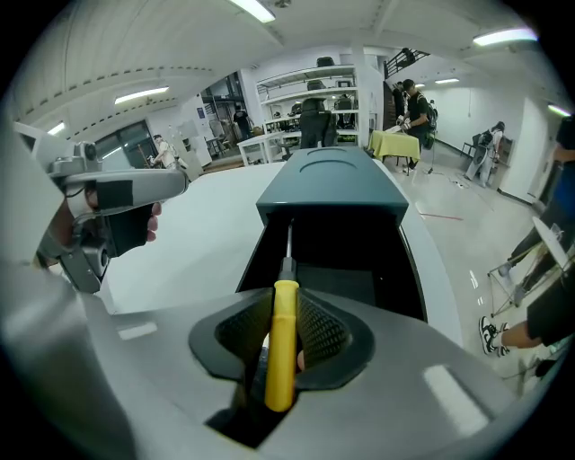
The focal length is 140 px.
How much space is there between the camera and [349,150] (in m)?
0.244

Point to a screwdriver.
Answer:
[282, 338]

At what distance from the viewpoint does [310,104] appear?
1.199 m

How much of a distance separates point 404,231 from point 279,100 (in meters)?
3.320

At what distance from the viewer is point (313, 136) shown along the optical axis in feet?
4.919

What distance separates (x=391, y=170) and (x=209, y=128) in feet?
20.645

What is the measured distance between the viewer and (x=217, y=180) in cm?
49.9

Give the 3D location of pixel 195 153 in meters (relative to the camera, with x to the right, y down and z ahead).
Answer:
(-3.105, -2.470, 3.858)

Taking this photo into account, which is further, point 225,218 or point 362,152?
point 225,218

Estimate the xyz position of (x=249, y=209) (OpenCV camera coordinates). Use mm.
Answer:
(-80, -33, 291)

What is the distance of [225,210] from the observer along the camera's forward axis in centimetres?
31.1

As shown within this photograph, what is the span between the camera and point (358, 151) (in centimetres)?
23.2

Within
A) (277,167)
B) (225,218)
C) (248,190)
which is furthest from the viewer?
(277,167)

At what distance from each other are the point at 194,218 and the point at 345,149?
1.295ft

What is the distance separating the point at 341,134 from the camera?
232.9cm

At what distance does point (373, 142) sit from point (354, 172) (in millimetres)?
2760

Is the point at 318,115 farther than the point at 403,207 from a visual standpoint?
Yes

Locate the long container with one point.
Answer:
(334,261)

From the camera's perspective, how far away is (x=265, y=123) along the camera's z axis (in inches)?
99.87
